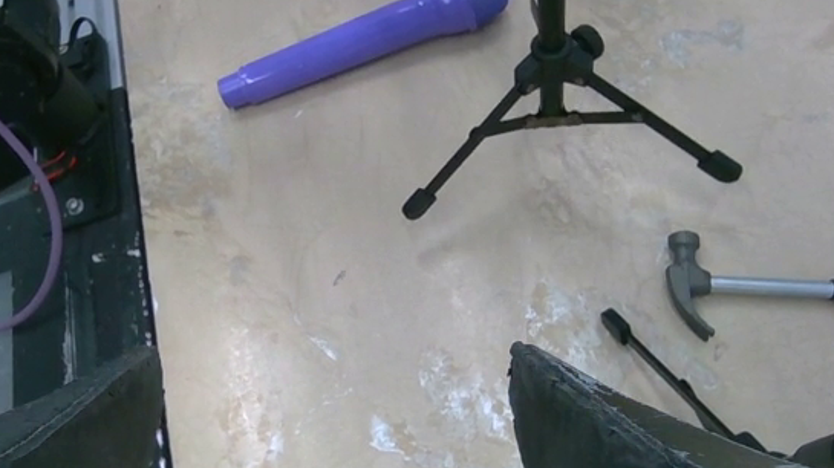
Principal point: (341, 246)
**Question:** how far is the purple microphone from the camera along each axis (x forward, y left, z up)? give three numbers in centimeters.
**Answer:** (48.8, -8.5, 17.8)

